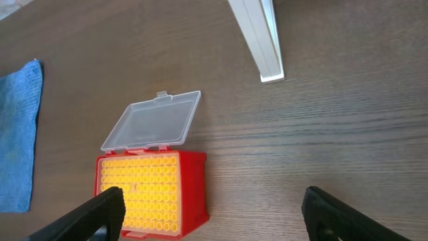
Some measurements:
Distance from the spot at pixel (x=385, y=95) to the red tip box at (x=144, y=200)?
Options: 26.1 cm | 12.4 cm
26.1 cm
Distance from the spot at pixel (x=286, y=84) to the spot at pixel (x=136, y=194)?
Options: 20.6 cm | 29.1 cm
20.6 cm
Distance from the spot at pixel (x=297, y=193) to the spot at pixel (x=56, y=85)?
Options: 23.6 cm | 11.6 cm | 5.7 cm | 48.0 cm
48.0 cm
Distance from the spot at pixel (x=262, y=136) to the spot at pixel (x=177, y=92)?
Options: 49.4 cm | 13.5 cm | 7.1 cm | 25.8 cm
13.5 cm
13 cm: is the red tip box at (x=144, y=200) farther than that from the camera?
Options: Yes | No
Yes
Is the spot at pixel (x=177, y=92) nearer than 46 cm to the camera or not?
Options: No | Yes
Yes
